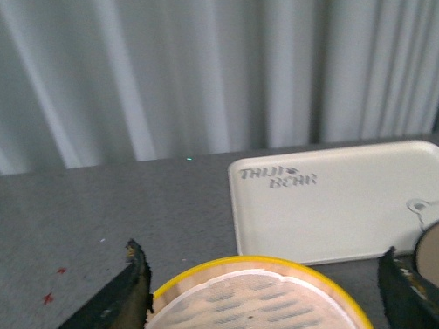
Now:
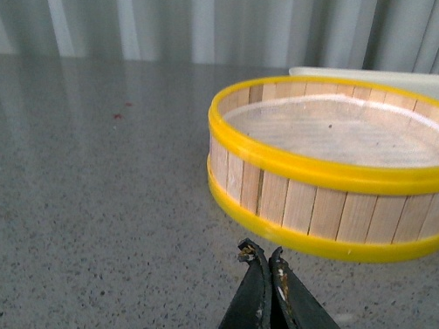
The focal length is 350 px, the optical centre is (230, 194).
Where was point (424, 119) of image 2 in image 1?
[340, 309]
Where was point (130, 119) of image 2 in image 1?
[60, 301]
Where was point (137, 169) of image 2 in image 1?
out of view
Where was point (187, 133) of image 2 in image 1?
hidden
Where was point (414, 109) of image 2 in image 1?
[330, 295]
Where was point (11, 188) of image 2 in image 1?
out of view
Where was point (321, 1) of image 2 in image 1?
[255, 84]
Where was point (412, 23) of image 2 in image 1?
[350, 96]
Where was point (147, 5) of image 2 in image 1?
[78, 117]
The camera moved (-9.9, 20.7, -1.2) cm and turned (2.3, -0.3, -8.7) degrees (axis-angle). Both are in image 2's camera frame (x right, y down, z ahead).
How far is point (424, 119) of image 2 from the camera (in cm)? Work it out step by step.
In image 1: (340, 309)
Lens distortion: small
With the camera's turn undone = (340, 309) rotated by (-2.3, 0.3, 8.7) degrees = (324, 341)
Parallax in y = 341 - 119 = 222 px
Pixels from centre = 341 - 194 = 147 px
Depth = (focal length * move down - pixels from centre * move ahead) / parallax = (350 * 20.7 - 147 * (-1.2)) / 222 = (7245 - (-176.4)) / 222 = 7421.4 / 222 = 33.4 cm
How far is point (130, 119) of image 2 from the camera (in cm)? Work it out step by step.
In image 1: (60, 301)
Lens distortion: small
With the camera's turn undone = (60, 301) rotated by (-2.3, 0.3, 8.7) degrees = (45, 289)
Parallax in y = 289 - 119 = 170 px
Pixels from centre = 289 - 194 = 95 px
Depth = (focal length * move down - pixels from centre * move ahead) / parallax = (350 * 20.7 - 95 * (-1.2)) / 170 = (7245 - (-114)) / 170 = 7359 / 170 = 43.3 cm
